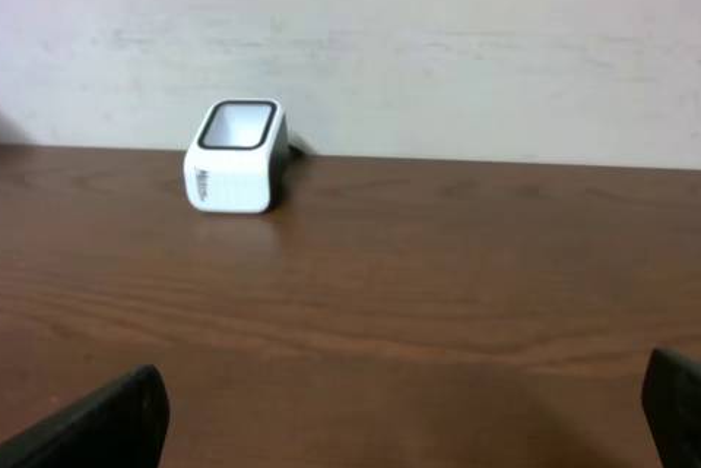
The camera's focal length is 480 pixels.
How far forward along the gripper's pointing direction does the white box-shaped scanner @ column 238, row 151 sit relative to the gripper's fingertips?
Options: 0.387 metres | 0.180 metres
0.387 metres
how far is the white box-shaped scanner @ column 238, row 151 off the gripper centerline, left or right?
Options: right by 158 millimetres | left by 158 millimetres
left by 158 millimetres
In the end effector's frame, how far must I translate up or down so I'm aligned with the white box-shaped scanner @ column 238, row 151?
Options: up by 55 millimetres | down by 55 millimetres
down by 55 millimetres
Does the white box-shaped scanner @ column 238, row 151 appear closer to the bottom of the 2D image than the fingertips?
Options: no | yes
no
